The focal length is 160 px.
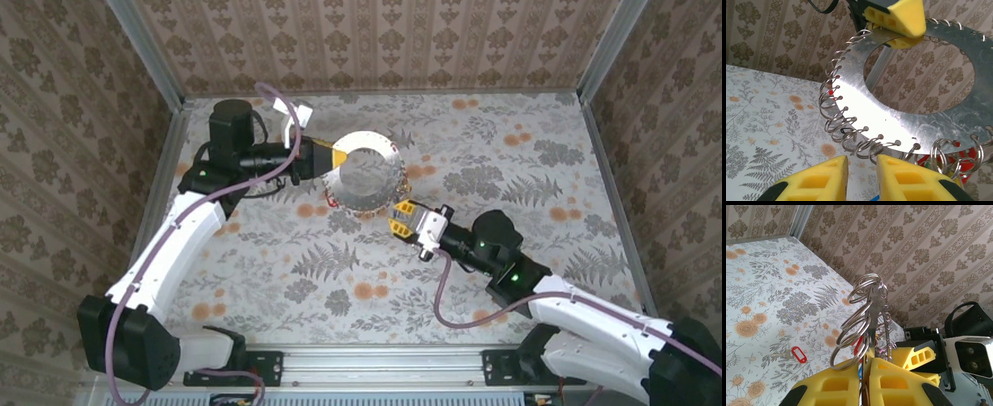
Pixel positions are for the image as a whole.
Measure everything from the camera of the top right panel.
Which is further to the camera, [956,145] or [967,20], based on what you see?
[967,20]

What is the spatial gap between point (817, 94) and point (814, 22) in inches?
11.06

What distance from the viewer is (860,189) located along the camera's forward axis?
14.73 inches

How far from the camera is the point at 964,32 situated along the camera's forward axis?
0.474ft

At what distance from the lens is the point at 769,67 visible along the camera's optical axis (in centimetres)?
65.9

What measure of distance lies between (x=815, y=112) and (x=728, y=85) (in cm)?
24.8

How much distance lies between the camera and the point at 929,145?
3.84 inches

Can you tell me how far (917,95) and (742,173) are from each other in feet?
2.12

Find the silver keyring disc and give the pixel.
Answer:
(867, 113)

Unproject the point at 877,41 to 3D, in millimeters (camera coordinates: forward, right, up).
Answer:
(161, 16, 58)

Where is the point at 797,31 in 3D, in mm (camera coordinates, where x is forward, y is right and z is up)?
(627, -244, 266)

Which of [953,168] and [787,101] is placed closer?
[953,168]

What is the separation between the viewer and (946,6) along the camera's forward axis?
65.9 centimetres

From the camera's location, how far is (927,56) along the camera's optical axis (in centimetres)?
70.0

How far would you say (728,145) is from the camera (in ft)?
1.03

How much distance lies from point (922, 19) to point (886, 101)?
28.24 inches

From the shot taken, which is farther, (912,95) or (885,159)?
(912,95)

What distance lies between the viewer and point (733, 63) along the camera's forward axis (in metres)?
0.59
